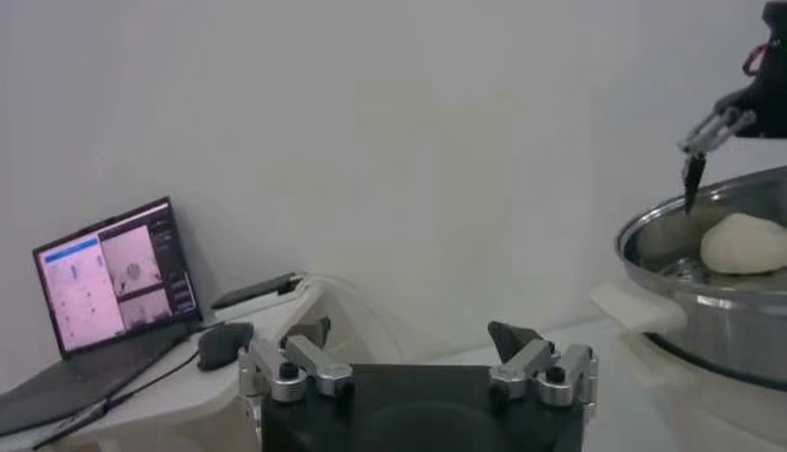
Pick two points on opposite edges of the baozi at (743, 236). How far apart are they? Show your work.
Actual size ≈ 6.2 cm
Edges: (743, 214), (743, 274)
Size in pixels = 274 - 214 = 60 px
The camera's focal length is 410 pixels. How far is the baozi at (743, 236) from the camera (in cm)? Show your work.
Distance from the camera = focal length × actual size / size in pixels = 410 × 6.2 / 60 = 42.4 cm
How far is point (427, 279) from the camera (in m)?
0.727
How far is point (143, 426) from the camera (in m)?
0.438
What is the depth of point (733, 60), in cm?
55.4
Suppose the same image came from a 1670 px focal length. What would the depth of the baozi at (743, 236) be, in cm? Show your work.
Distance from the camera = focal length × actual size / size in pixels = 1670 × 6.2 / 60 = 172.6 cm
